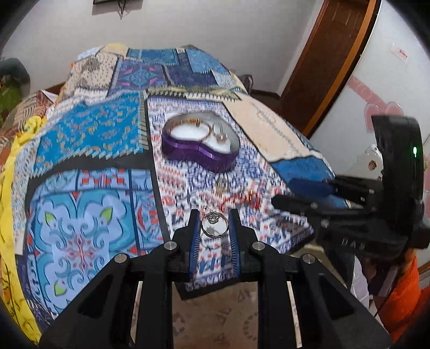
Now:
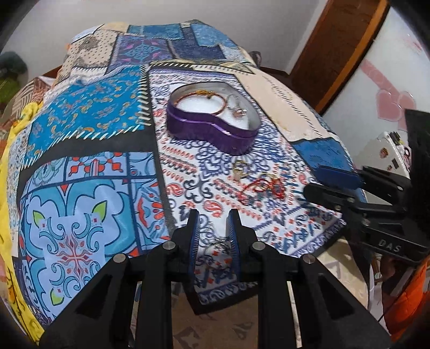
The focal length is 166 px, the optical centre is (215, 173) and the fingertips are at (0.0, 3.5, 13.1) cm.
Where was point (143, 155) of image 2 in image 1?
[142, 172]
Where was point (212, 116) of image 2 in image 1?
[199, 141]
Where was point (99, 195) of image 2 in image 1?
[106, 202]
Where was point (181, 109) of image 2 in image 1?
[173, 136]
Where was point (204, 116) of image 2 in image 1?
[193, 141]
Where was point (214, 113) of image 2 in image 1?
[201, 139]
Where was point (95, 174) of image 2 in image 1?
[103, 185]
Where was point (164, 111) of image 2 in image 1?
[160, 137]
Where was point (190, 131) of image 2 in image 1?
[181, 154]
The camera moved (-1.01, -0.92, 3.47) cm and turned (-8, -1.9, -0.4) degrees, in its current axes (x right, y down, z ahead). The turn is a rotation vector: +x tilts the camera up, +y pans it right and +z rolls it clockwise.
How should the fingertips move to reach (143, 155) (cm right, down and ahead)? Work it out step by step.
Same point in image 1: (142, 172)
Lens distortion: small
Corrected for the turn = (142, 172) rotated by (8, 1.9, 0.4) degrees = (148, 148)
Parallax in y = 148 - 155 = -7 px, too small to triangulate
Estimated depth: about 15.4 cm
Right of the camera: about -7.2 cm
Down from the camera: about -1.8 cm
Offset = (right, down, depth) - fingertips = (-7.2, -1.8, 15.4) - (0.0, 3.5, 13.1) = (-7.2, -5.3, 2.3) cm
Is that point where the fingertips would close? no
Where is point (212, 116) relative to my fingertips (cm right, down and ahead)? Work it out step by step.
Same point in image 1: (199, 141)
Lens distortion: small
Corrected for the turn = (199, 141) rotated by (8, 1.9, 0.4) degrees = (204, 116)
Parallax in x = 204 - 212 = -8 px, too small to triangulate
Estimated depth: about 14.7 cm
Right of the camera: about -0.3 cm
Down from the camera: about -5.2 cm
Offset = (right, down, depth) - fingertips = (-0.3, -5.2, 14.7) - (0.0, 3.5, 13.1) = (-0.3, -8.7, 1.6) cm
Is that point where the fingertips would close? no
